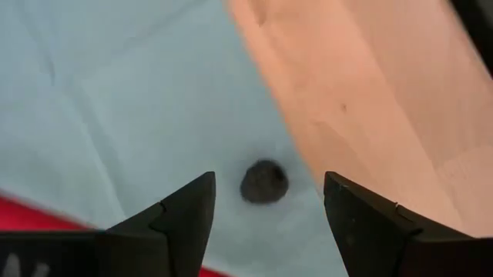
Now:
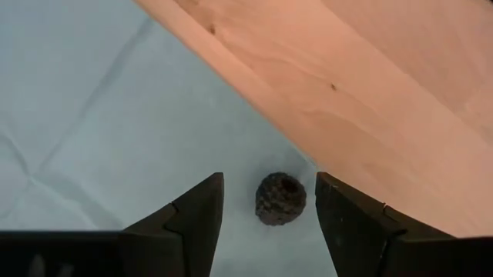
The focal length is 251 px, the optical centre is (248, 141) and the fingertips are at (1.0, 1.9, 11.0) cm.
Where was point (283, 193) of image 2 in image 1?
[272, 179]
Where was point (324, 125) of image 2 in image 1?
[325, 136]
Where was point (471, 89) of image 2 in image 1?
[453, 152]
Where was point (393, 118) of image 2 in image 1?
[381, 151]
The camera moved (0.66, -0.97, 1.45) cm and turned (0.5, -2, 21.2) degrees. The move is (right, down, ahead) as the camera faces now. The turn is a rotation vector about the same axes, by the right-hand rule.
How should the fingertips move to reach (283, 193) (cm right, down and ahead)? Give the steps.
In image 1: (272, 179)
Lens distortion: small
Corrected for the turn = (272, 179) rotated by (-0.5, 2, -21.2) degrees = (293, 168)
Parallax in y = 168 - 193 = -25 px
Pixels from centre = 168 - 141 = 27 px
Depth = (focal length * move down - pixels from centre * move ahead) / parallax = (251 * (-0.97) - 27 * 1.45) / (-25) = (-243.47 - 39.15) / (-25) = -282.62 / (-25) = 11.3 cm
Right of the camera = (x - centre x) * depth / focal length = (283 - 248) * 11.3 / 251 = 1.6 cm
Down from the camera = (y - centre y) * depth / focal length = (193 - 141) * 11.3 / 251 = 2.3 cm
From the fingertips = (right, down, depth) - fingertips = (1.6, 2.3, 11.3) - (1.0, 1.9, 11.0) = (0.6, 0.4, 0.3) cm
Between the fingers? yes
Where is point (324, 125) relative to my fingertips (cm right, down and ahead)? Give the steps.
In image 1: (325, 136)
Lens distortion: small
Corrected for the turn = (325, 136) rotated by (-0.5, 2, -21.2) degrees = (328, 109)
Parallax in y = 109 - 125 = -16 px
Pixels from centre = 109 - 141 = -32 px
Depth = (focal length * move down - pixels from centre * move ahead) / parallax = (251 * (-0.97) - (-32) * 1.45) / (-16) = (-243.47 - (-46.4)) / (-16) = -197.07 / (-16) = 12.3 cm
Right of the camera = (x - centre x) * depth / focal length = (324 - 248) * 12.3 / 251 = 3.7 cm
Down from the camera = (y - centre y) * depth / focal length = (125 - 141) * 12.3 / 251 = -0.8 cm
From the fingertips = (right, down, depth) - fingertips = (3.7, -0.8, 12.3) - (1.0, 1.9, 11.0) = (2.7, -2.7, 1.3) cm
Between the fingers? no
